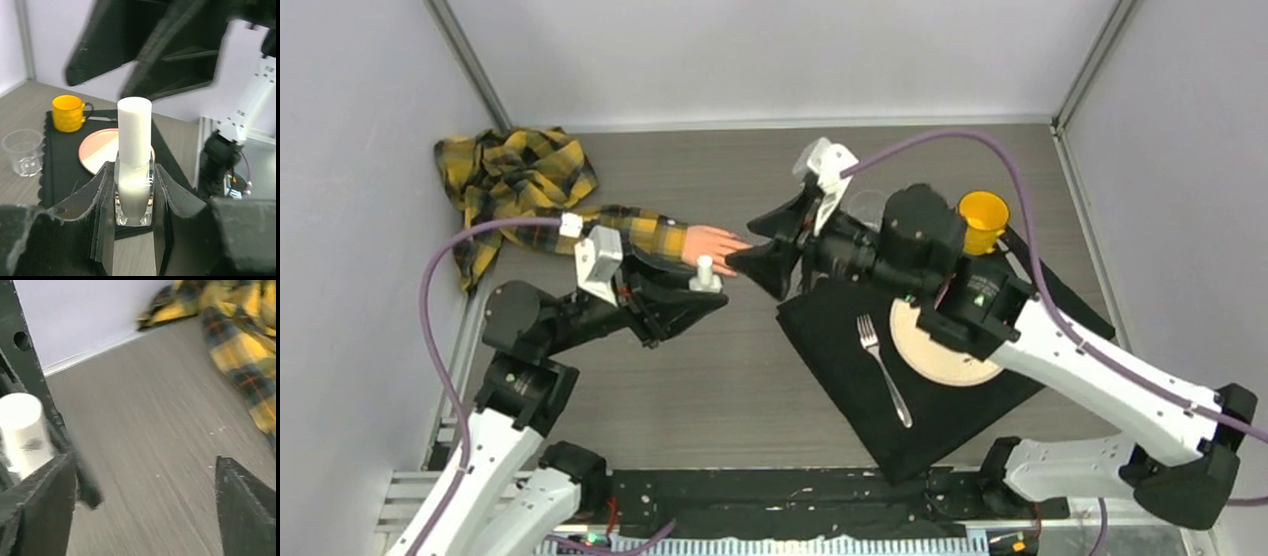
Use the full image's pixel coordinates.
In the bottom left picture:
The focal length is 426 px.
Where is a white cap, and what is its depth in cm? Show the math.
Location: (21, 433)
Endpoints: (1, 441), (46, 426)
Size in pixels = √((46 - 1)² + (441 - 426)²) = 47 px
Real size ≈ 1.7 cm
Distance = focal length · real size / size in pixels = 426 · 1.7 / 47 = 15.4 cm
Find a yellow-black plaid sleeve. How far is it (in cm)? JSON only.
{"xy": [270, 391], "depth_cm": 58.3}
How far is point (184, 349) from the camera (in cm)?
72.1
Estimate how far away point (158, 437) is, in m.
0.619
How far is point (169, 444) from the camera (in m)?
0.609
